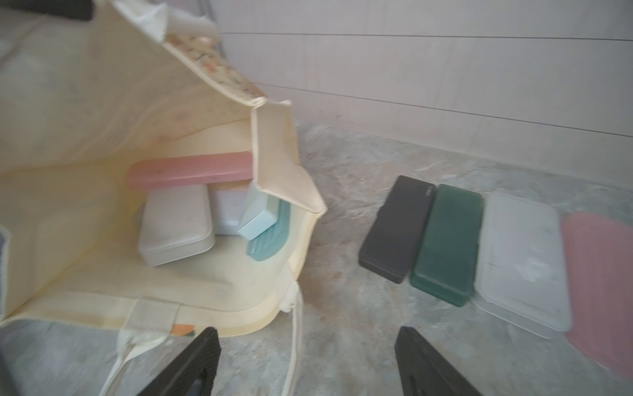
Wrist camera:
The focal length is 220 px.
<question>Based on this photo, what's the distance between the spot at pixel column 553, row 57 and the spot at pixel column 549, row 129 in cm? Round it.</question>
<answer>about 12 cm</answer>
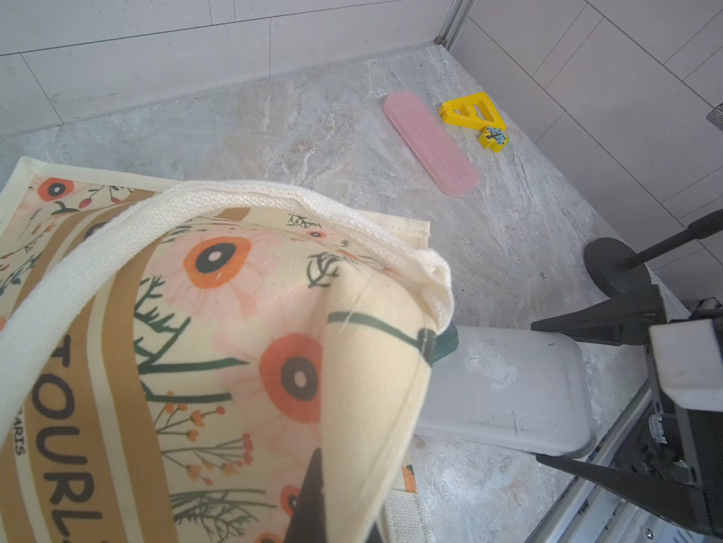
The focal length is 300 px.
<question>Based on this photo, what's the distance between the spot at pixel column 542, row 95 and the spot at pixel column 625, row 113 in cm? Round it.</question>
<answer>about 14 cm</answer>
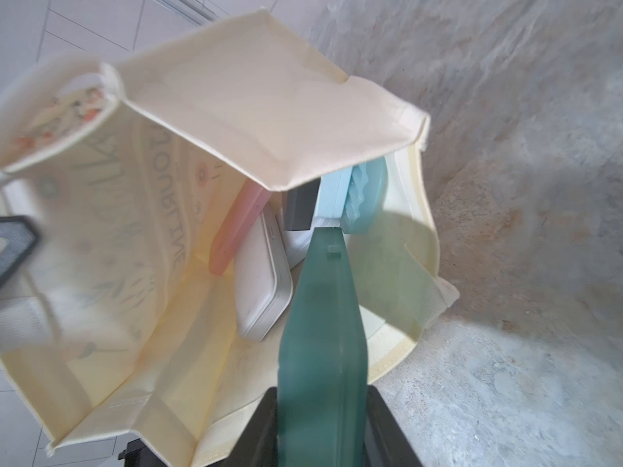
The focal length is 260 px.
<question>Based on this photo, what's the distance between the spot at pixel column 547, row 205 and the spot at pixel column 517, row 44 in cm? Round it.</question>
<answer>about 12 cm</answer>
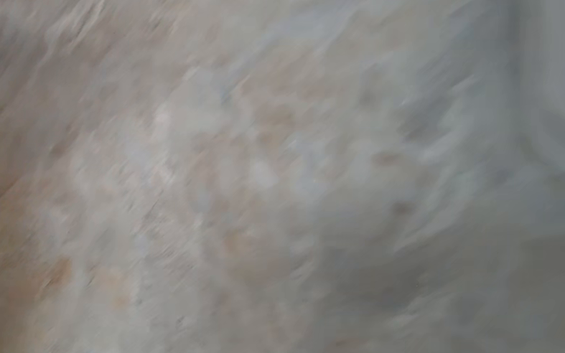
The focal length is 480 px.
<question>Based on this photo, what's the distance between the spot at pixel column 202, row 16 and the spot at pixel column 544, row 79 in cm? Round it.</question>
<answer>about 13 cm</answer>
